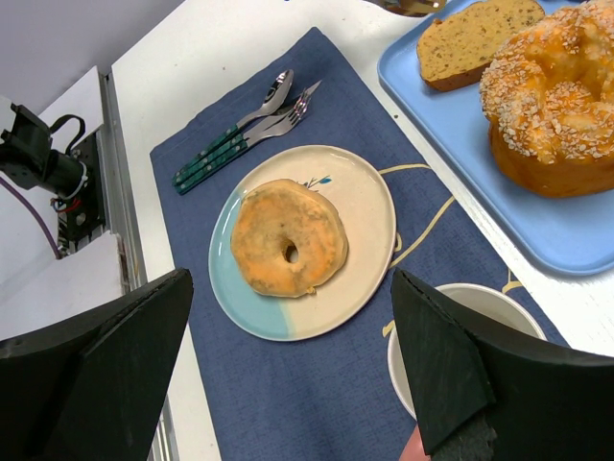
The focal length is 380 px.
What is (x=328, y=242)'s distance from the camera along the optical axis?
0.332 metres

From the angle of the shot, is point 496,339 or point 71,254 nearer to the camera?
point 496,339

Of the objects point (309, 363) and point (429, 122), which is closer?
point (309, 363)

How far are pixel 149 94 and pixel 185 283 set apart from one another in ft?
1.957

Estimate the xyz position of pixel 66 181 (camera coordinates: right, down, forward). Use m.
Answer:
(-0.369, -0.083, 0.570)

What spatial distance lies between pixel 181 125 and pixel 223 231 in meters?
0.221

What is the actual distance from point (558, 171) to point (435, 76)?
162mm

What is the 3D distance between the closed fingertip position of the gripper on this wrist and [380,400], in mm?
197

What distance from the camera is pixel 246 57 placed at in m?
0.544

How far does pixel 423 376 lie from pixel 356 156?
0.965 feet

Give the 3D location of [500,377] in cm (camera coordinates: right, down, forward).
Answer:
(3.8, 2.8, 7.4)

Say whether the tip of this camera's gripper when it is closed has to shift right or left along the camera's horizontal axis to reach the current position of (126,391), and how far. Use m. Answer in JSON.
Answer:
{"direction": "left", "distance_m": 0.037}

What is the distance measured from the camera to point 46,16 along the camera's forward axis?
2.214 ft

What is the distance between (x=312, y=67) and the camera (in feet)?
1.535

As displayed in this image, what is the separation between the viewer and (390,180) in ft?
1.191

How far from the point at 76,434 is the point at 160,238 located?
44.2 centimetres

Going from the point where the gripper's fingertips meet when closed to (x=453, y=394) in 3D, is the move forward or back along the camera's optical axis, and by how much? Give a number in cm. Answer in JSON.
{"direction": "back", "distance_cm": 5.5}

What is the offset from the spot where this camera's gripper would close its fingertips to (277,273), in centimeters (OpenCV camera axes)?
(-2.1, 1.7, 19.5)

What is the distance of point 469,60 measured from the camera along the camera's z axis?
0.349m

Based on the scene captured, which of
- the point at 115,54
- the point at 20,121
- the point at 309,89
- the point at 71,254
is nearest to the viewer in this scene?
the point at 309,89

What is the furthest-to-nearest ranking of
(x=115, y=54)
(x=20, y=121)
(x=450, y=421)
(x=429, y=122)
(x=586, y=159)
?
(x=115, y=54)
(x=20, y=121)
(x=429, y=122)
(x=586, y=159)
(x=450, y=421)

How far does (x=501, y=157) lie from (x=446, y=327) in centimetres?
25.7

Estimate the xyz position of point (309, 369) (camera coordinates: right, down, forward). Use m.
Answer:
(0.002, 0.118, 0.332)

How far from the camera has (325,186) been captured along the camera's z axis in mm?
391

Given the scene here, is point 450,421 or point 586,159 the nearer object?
point 450,421

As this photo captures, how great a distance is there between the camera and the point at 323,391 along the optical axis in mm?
319

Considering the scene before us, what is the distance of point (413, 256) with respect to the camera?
12.94 inches
